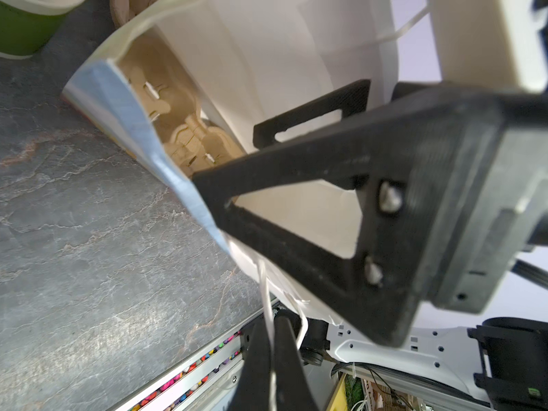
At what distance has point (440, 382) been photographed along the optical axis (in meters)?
0.300

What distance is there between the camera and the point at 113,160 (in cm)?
27.8

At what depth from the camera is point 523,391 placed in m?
0.237

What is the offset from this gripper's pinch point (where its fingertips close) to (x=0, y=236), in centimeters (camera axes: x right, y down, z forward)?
(-24.4, -2.3, 10.6)

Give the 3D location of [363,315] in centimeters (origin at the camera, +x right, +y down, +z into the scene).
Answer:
(2.6, 3.0, 6.9)

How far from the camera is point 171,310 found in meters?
0.323

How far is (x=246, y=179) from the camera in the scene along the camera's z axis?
0.237 feet

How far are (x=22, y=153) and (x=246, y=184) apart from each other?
0.914 ft

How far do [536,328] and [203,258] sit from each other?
415 millimetres

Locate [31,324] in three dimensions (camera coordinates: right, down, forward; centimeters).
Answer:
(-23.1, 10.5, 21.2)

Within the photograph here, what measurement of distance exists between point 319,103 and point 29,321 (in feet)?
1.025

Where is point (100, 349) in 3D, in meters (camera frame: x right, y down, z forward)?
(-0.194, 0.151, 0.254)

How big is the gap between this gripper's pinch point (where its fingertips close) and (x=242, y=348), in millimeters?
382

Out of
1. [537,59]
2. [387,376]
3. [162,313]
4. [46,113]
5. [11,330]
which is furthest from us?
[387,376]

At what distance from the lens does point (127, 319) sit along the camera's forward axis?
0.278m

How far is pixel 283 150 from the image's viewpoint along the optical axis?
64 millimetres

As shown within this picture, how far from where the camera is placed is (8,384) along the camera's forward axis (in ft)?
0.651

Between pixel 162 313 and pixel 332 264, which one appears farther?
pixel 162 313

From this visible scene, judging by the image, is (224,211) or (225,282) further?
(225,282)

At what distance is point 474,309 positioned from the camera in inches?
2.99

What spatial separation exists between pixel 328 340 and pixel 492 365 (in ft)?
0.633

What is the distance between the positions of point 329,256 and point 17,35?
0.961 feet

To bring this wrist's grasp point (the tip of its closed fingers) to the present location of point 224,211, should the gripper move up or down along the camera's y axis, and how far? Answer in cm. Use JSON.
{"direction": "up", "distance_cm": 4.8}

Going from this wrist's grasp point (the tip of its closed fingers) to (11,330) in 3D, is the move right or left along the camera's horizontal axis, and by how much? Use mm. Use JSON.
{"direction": "left", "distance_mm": 234}

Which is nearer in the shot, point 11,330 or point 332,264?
point 332,264

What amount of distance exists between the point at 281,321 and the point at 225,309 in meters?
0.350

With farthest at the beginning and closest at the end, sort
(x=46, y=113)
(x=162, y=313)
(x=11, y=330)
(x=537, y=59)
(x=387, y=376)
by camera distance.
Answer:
1. (x=387, y=376)
2. (x=162, y=313)
3. (x=46, y=113)
4. (x=11, y=330)
5. (x=537, y=59)
